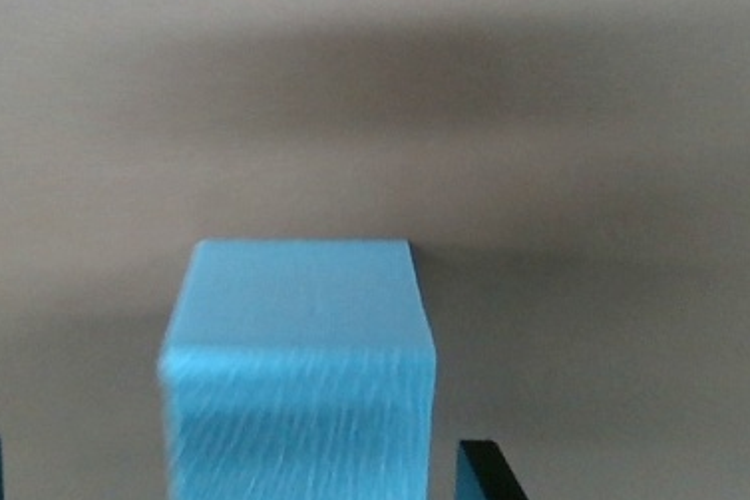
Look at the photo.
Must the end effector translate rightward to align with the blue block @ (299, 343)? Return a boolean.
True
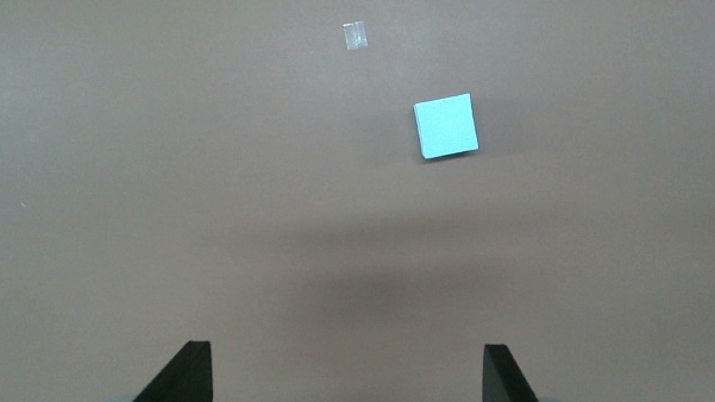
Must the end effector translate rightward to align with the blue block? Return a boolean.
True
